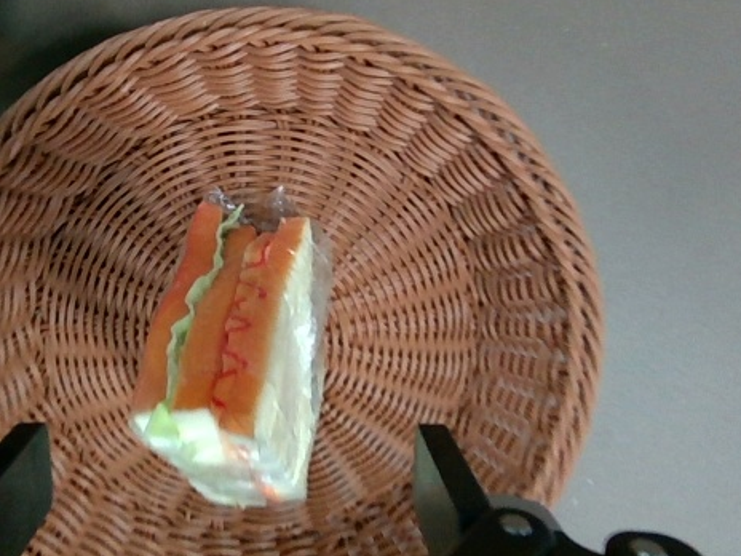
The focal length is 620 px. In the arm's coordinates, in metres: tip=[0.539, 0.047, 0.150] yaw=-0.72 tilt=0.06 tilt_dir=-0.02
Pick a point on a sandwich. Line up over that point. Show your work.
Sandwich: at (232, 350)
Spot straight below the gripper: (239, 413)
Error right in the image: about -0.002 m
Error up in the image: about 0.011 m
Image right, in the arm's axes = (cos(yaw), sin(yaw)) = (cos(-0.72), sin(-0.72)) = (0.752, -0.659)
Image up, in the arm's axes = (-sin(yaw), cos(yaw)) = (0.659, 0.752)
Move = error right * image right + error up * image up = -0.002 * (0.752, -0.659) + 0.011 * (0.659, 0.752) = (0.006, 0.010) m
Target = tip + move = (0.539, 0.047) + (0.006, 0.010) = (0.545, 0.057) m
Distance to move = sqrt(0.006^2 + 0.010^2) = 0.012 m
Lined up to begin with (within 0.02 m)? 0.012 < 0.02, so yes
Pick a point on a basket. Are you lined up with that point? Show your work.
Basket: at (439, 166)
Spot straight below the gripper: (239, 413)
Error right in the image: about 0.091 m
Error up in the image: about 0.068 m
Image right, in the arm's axes = (cos(yaw), sin(yaw)) = (cos(-0.72), sin(-0.72)) = (0.752, -0.659)
Image up, in the arm's axes = (-sin(yaw), cos(yaw)) = (0.659, 0.752)
Move = error right * image right + error up * image up = 0.091 * (0.752, -0.659) + 0.068 * (0.659, 0.752) = (0.113, -0.009) m
Target = tip + move = (0.539, 0.047) + (0.113, -0.009) = (0.652, 0.038) m
Distance to move = sqrt(0.113^2 + (-0.009)^2) = 0.113 m
Lined up (within 0.02 m)? 0.113 >= 0.02, so no
